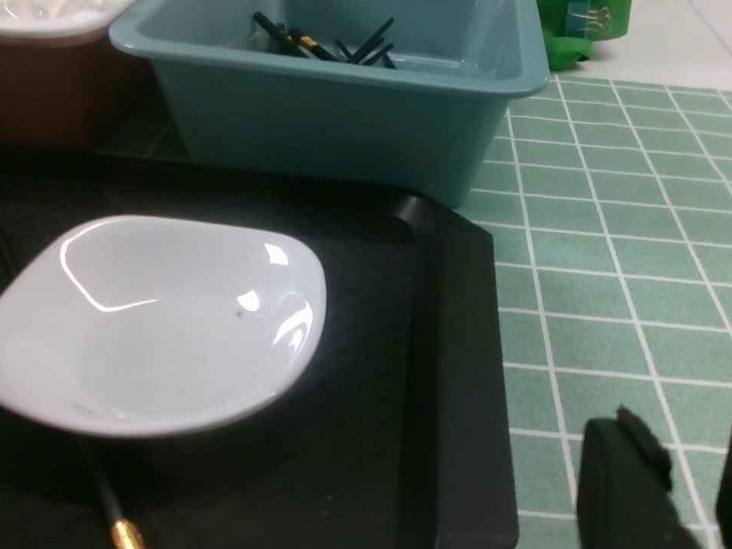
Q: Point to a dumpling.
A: Dumpling not found
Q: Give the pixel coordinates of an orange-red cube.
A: No orange-red cube in this image
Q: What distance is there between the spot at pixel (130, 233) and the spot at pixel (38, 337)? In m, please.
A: 0.060
